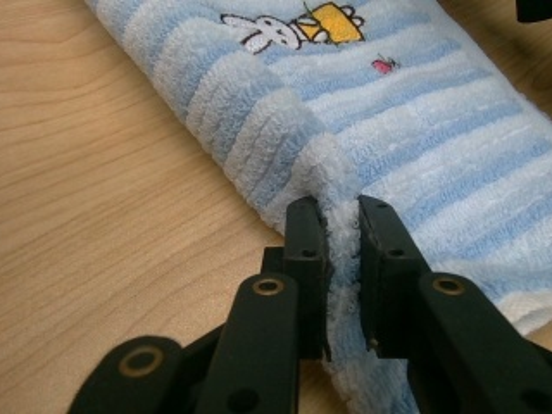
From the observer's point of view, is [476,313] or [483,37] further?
[483,37]

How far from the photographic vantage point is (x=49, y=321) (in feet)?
0.32

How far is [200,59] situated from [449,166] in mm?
82

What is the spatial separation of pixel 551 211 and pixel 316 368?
9.1 cm

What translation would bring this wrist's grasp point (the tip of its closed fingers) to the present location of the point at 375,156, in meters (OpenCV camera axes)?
(0.014, -0.023, 0.000)

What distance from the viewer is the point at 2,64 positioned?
136mm

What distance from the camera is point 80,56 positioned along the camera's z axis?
14.3cm

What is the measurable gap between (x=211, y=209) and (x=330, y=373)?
0.196ft

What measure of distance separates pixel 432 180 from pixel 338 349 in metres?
0.06

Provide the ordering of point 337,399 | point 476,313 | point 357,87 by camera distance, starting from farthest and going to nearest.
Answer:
1. point 357,87
2. point 337,399
3. point 476,313

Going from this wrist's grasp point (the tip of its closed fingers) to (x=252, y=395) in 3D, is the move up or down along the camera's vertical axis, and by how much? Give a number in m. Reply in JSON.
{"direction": "down", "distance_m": 0.017}

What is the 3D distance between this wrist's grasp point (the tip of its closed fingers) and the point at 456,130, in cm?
6.1

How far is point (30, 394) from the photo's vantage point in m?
0.09

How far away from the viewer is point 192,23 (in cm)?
10.4

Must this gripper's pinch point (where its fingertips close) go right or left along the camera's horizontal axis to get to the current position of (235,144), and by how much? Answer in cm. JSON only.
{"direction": "left", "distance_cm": 2.7}

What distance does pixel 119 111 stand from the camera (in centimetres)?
13.2

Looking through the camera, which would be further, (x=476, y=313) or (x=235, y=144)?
(x=235, y=144)

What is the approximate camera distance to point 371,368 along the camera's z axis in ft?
0.27

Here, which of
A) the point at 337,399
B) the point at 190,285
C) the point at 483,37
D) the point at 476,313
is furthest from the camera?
the point at 483,37

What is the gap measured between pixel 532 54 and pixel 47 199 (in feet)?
0.73

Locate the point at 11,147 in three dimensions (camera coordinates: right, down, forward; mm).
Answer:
(-82, -18, 120)

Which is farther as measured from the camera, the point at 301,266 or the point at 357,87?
the point at 357,87

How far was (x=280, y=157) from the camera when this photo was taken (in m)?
0.10

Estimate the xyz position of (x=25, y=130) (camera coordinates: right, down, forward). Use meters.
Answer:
(-0.080, -0.025, 0.124)

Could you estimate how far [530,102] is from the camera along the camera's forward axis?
0.16 m

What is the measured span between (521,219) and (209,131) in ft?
0.32

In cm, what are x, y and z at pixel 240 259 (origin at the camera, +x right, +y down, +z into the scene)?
(-1.0, 1.5, 11.1)
